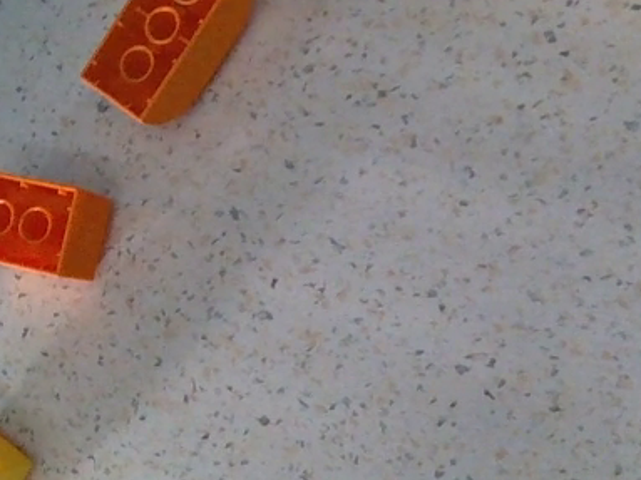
1. Is the camera closer to the tabletop seen at (543, 219) than to the orange brick seen at (30, 223)? (yes/no)
yes
2. Is the camera closer to pixel (76, 402) than to pixel (474, 213)? (yes/no)
no
3. Is the camera closer to pixel (417, 407) than to pixel (112, 216)? (yes/no)
yes
4. Is the camera closer to pixel (282, 109) than to pixel (502, 360)? (yes/no)
no
